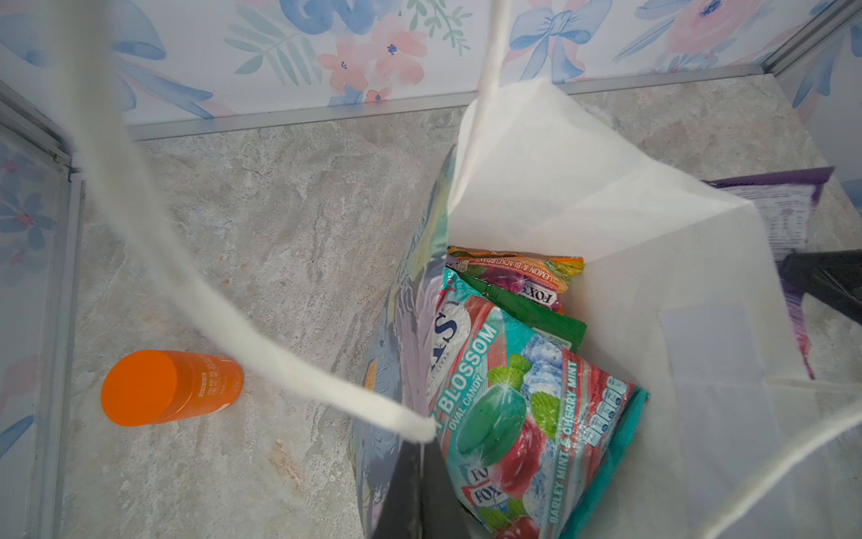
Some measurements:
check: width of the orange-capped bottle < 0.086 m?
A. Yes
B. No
A

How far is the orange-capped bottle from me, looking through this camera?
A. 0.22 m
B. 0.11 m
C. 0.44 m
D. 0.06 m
A

